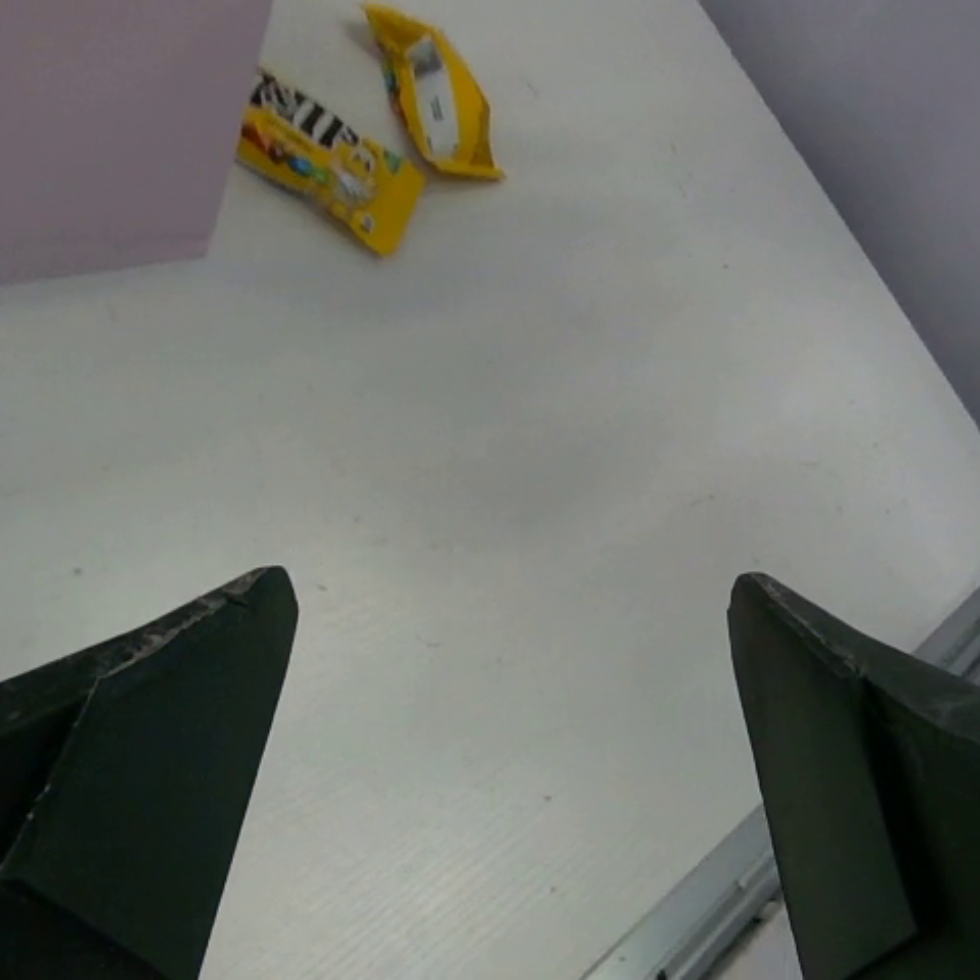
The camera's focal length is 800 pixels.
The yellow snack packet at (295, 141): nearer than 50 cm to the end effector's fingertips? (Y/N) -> Y.
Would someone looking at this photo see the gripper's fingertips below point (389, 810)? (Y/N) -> N.
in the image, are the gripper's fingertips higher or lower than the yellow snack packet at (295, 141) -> Lower.
